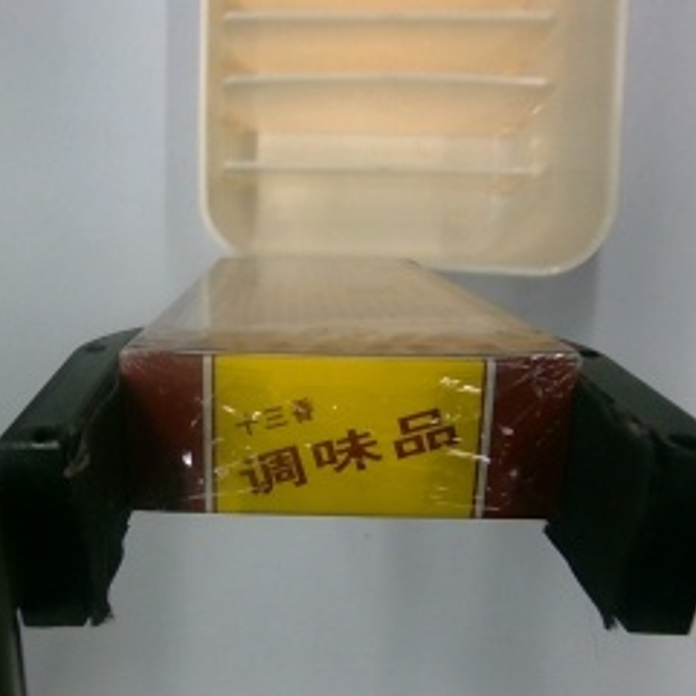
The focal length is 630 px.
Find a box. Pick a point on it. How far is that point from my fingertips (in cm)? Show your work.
Where the fingertips would meet: pixel (318, 396), depth ≈ 11.2 cm
Box: pixel (343, 392), depth ≈ 7.2 cm
Forward = object depth − fingertip depth = 7.2 − 11.2 = -4.0 cm
Right of the fingertips ≈ 0.0 cm
Down from the fingertips ≈ -0.3 cm
Straight-line distance = √(forward² + right² + down²) = √((-4.0)² + 0.0² + (-0.3)²) = 4.0 cm
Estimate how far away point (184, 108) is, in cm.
30.0
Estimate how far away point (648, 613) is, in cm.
6.9
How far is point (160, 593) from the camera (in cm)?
32.6
